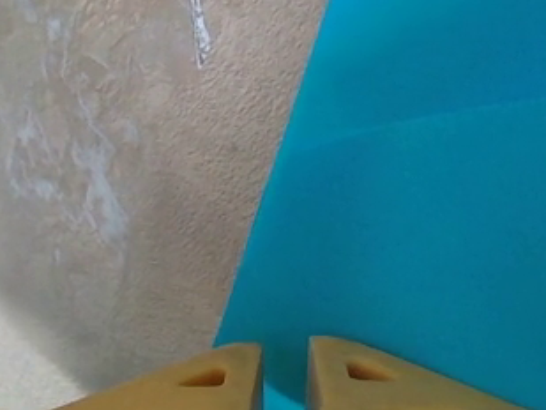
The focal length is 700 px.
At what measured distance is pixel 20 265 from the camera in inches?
6.01

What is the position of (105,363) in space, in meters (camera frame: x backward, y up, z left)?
(-0.139, -0.030, 0.032)

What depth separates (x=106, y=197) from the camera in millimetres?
122

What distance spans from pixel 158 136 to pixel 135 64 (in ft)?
0.04

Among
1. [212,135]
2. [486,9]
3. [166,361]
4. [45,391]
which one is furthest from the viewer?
[45,391]

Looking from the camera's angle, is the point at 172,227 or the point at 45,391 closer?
the point at 172,227

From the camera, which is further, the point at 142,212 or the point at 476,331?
the point at 142,212

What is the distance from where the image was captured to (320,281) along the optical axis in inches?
3.46

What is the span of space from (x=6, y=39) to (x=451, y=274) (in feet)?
0.32

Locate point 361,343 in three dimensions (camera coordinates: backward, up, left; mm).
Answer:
(-90, -17, -11)

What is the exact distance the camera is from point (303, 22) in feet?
0.27

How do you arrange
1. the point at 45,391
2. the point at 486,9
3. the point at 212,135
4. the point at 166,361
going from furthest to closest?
1. the point at 45,391
2. the point at 166,361
3. the point at 212,135
4. the point at 486,9

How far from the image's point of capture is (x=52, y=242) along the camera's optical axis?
5.52 inches

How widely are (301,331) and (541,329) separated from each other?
1.29 inches

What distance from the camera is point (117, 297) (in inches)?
5.08

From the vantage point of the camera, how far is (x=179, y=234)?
0.11 m

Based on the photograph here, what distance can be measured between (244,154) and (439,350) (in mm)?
36

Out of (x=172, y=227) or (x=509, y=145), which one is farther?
(x=172, y=227)

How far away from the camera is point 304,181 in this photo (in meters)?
0.09

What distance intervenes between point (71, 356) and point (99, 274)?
0.03 meters

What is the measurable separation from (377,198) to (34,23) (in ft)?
0.25

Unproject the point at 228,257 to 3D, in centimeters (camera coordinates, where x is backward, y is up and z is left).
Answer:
(-10.4, -0.7, 0.6)

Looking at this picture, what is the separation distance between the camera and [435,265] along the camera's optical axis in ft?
0.25
